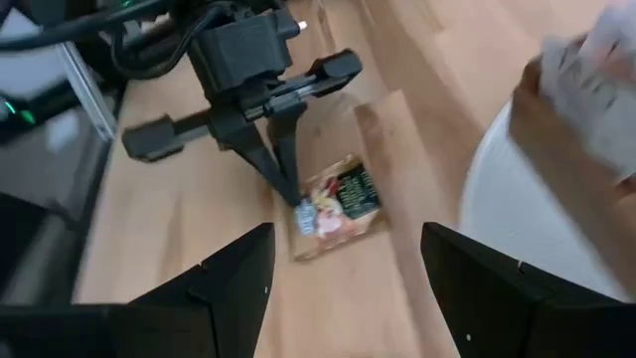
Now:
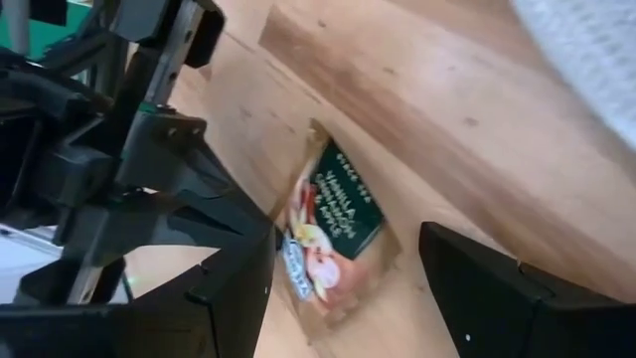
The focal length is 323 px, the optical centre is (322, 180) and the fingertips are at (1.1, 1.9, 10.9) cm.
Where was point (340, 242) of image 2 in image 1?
[348, 210]
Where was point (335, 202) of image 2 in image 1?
[353, 191]
